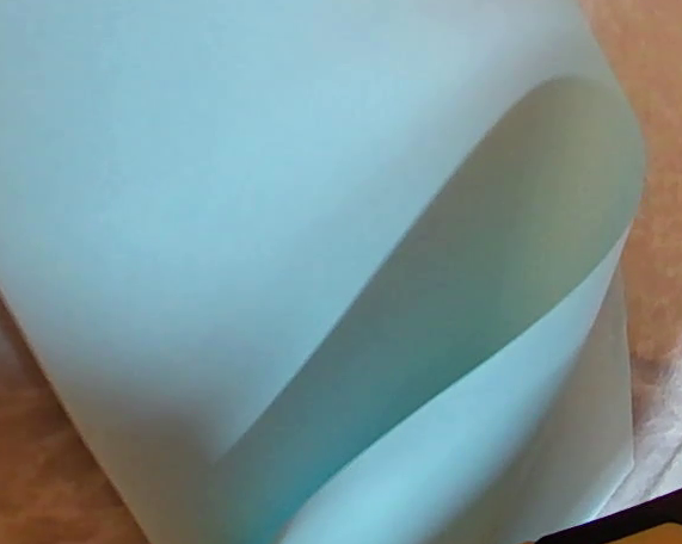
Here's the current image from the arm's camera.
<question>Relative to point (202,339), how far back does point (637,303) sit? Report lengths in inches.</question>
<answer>Approximately 2.9 inches</answer>
